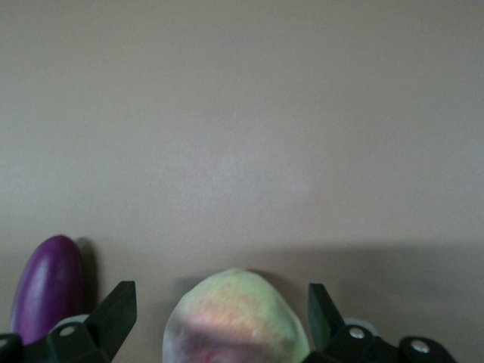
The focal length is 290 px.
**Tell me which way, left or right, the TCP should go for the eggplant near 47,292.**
left

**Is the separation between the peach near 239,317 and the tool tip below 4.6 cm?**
yes

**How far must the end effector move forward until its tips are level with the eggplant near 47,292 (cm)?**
1.1 cm

